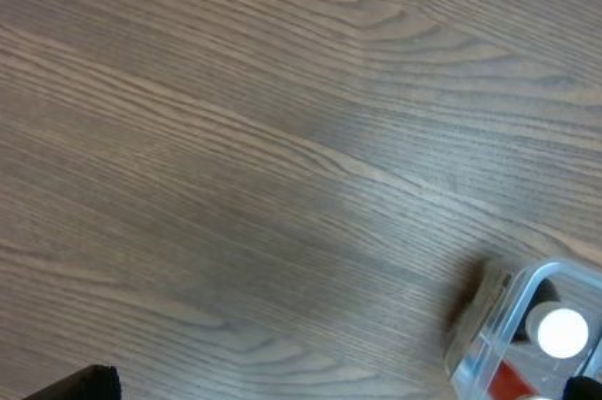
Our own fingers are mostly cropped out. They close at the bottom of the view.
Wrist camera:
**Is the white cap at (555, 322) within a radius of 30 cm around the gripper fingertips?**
yep

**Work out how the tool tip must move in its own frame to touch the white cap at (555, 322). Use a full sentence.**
Move the gripper 12.5 cm right, 9.2 cm down and 14.3 cm forward.

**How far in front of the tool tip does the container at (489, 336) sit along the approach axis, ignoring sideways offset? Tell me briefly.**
16.6 cm forward.

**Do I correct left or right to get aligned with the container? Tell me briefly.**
I'd say right.

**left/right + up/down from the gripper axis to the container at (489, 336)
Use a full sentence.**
It's 9.7 cm right and 12.1 cm down in the gripper's frame.

